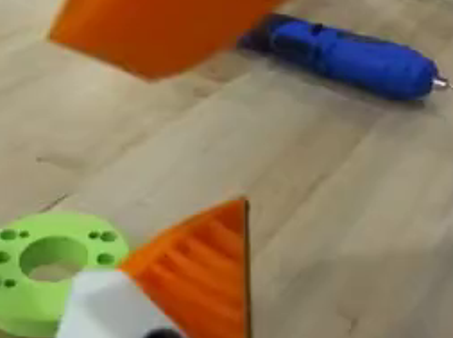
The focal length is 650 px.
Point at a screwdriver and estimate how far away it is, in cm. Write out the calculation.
Position in the image: (350, 56)
Edges: (337, 80), (353, 35)
Apparent size = √((353 - 337)² + (80 - 35)²) = 48 px
Actual size ≈ 4.3 cm
Distance from the camera = focal length × actual size / apparent size = 650 × 4.3 / 48 = 58.2 cm
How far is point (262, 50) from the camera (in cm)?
63.8
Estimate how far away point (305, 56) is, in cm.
60.9
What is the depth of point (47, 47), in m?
0.617
